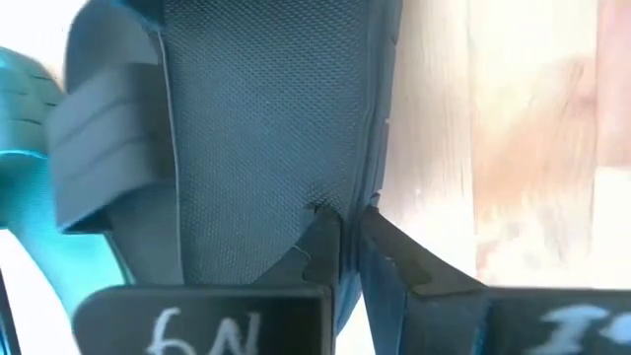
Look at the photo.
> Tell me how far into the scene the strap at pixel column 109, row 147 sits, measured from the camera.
16.4 cm
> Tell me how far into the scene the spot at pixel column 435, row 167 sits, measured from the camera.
16.3 cm
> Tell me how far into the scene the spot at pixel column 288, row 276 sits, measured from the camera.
6.3 cm
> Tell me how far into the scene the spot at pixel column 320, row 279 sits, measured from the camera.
6.3 cm
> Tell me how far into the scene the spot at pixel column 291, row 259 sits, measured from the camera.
7.0 cm
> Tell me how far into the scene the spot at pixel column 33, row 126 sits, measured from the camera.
21.3 cm
